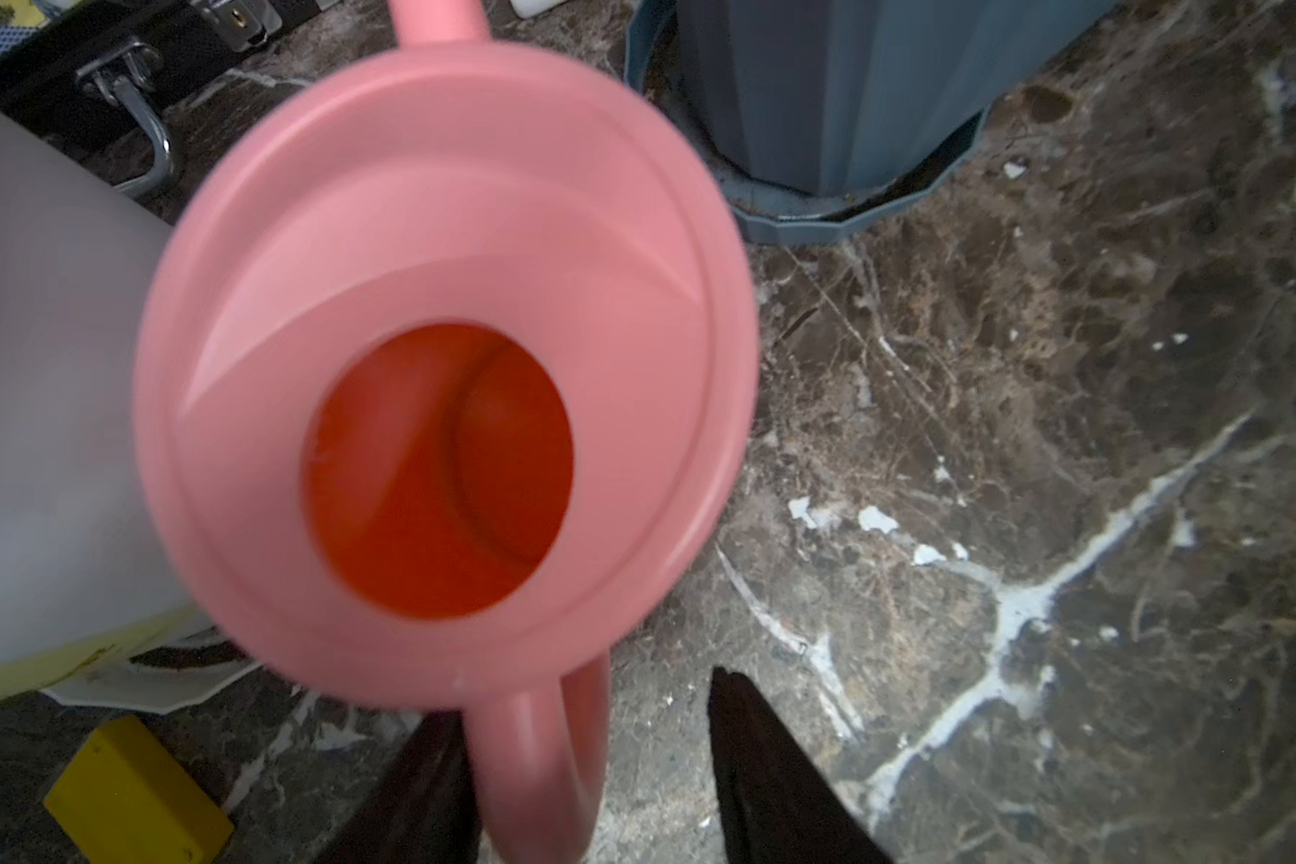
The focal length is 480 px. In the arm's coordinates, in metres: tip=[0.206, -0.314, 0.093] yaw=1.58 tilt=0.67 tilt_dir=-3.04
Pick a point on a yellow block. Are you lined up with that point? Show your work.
Yellow block: pixel (136, 800)
Spot straight below the gripper: (616, 618)
Offset right in the picture ≈ -0.165 m
Offset up in the picture ≈ -0.056 m
Picture right, in the arm's axes = (cos(yaw), sin(yaw)) = (cos(1.58), sin(1.58)) = (-0.009, 1.000)
Picture up, in the arm's axes = (-sin(yaw), cos(yaw)) = (-1.000, -0.009)
Move = offset right × picture right + offset up × picture up = -0.165 × (-0.009, 1.000) + (-0.056) × (-1.000, -0.009) = (0.057, -0.164) m
Goal = tip + move = (0.206, -0.314) + (0.057, -0.164) = (0.263, -0.478) m
Length of the move = √(0.057² + (-0.164)²) = 0.174 m
Lined up (within 0.02 m)? 0.174 ≥ 0.02, so no
